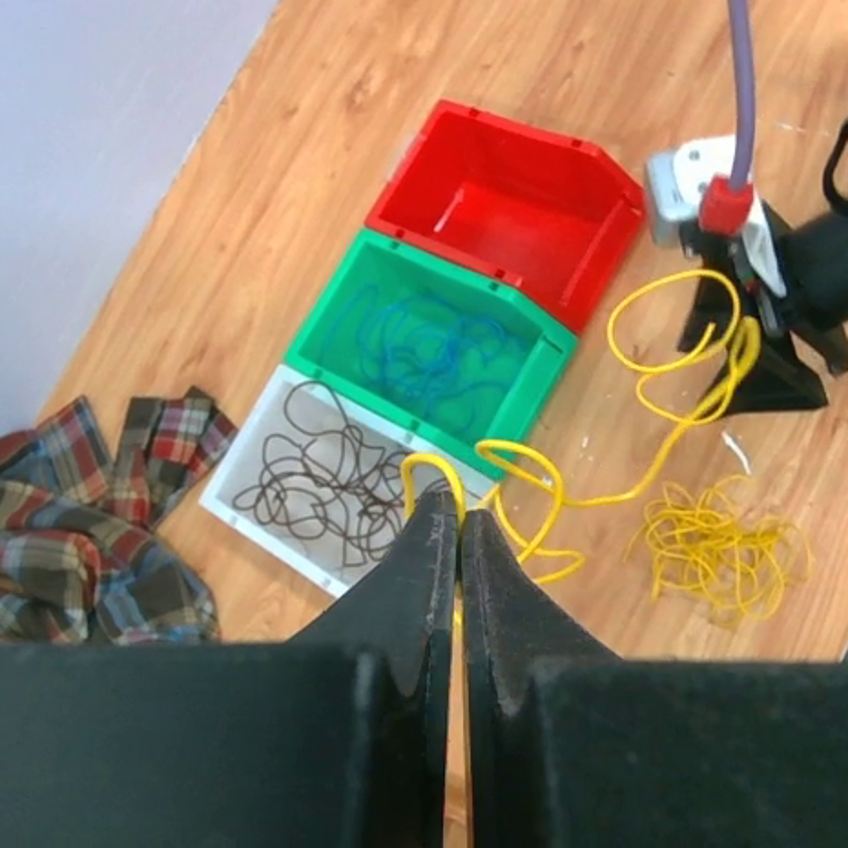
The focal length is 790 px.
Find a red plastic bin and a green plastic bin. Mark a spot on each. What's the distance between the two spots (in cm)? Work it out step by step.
Red plastic bin: pixel (509, 199), depth ≈ 65.8 cm
Green plastic bin: pixel (424, 338), depth ≈ 64.4 cm
Offset across the image ≈ 13.7 cm
Depth offset = 65.8 - 64.4 = 1.4 cm
Total distance = sqrt(offset across the image^2 + depth offset^2) = sqrt(13.7^2 + 1.4^2) = 13.8 cm
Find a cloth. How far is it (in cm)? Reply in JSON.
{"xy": [64, 575], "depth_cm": 63.6}
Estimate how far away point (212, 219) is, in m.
0.75
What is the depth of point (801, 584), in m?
0.51
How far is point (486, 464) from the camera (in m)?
0.56
